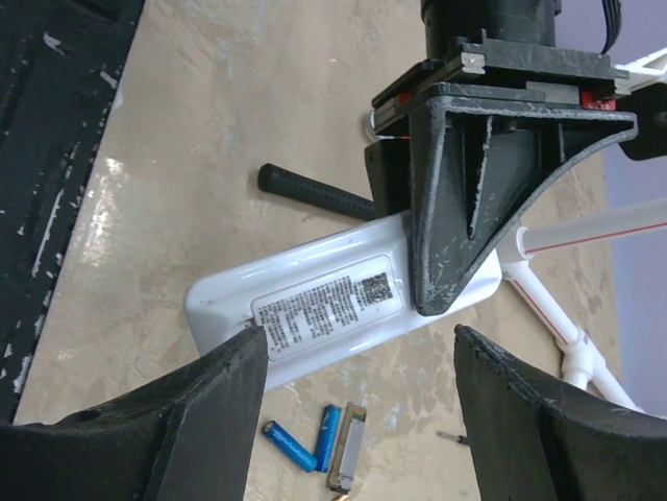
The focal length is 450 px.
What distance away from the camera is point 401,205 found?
20.3 centimetres

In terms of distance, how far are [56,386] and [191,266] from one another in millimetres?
90

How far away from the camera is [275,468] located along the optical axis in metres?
0.284

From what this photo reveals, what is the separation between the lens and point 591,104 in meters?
0.190

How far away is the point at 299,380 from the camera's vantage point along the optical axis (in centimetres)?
30.6

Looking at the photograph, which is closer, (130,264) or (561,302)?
(130,264)

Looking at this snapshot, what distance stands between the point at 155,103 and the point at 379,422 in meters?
0.268

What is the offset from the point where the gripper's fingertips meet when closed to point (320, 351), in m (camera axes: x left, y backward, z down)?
(0.014, -0.023, 0.010)

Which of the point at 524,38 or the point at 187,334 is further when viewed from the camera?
the point at 187,334

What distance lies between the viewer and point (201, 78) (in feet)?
1.010

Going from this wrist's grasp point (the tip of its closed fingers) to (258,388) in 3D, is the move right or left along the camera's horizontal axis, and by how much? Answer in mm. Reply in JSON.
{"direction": "left", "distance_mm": 31}

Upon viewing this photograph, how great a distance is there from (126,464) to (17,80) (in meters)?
0.257

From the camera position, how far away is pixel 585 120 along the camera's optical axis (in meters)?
0.175

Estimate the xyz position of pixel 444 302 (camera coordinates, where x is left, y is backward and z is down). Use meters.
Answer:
(-0.044, -0.177, 0.021)

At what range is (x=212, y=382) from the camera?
9.4cm

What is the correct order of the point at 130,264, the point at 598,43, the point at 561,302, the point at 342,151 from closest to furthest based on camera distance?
the point at 130,264 → the point at 342,151 → the point at 561,302 → the point at 598,43

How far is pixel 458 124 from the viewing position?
17.2cm

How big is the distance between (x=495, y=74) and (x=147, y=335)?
218 mm

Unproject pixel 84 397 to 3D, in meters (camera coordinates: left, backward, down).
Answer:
(0.123, -0.233, 0.073)

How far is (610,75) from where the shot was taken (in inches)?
6.97

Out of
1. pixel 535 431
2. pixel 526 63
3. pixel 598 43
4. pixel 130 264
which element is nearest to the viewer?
pixel 535 431

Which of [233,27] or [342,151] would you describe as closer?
[233,27]

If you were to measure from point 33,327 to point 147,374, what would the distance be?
59mm

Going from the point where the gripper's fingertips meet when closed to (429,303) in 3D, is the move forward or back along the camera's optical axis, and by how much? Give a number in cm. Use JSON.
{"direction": "forward", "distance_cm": 2.7}

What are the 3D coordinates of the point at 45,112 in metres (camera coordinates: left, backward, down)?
(0.152, -0.251, -0.073)

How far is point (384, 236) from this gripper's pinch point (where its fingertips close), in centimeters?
4.7

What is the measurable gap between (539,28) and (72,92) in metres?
0.242
